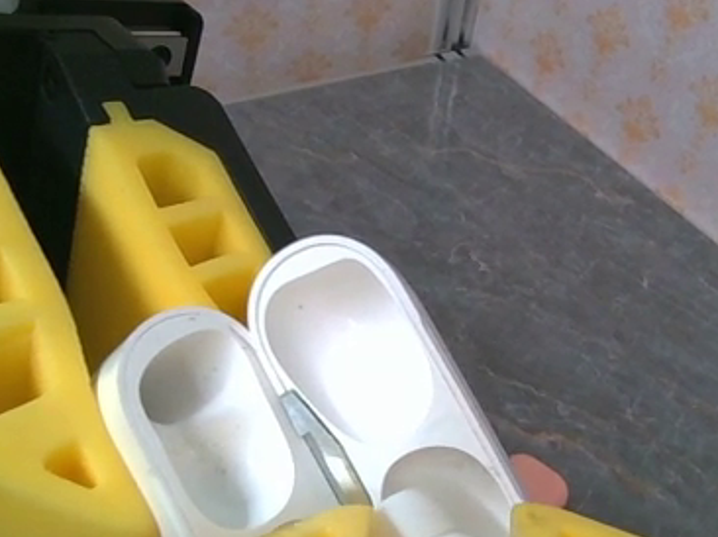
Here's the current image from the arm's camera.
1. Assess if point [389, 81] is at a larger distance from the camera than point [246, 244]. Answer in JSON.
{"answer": true}
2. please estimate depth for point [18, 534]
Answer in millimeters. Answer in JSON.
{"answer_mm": 96}
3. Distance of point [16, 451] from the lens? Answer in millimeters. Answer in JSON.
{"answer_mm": 93}
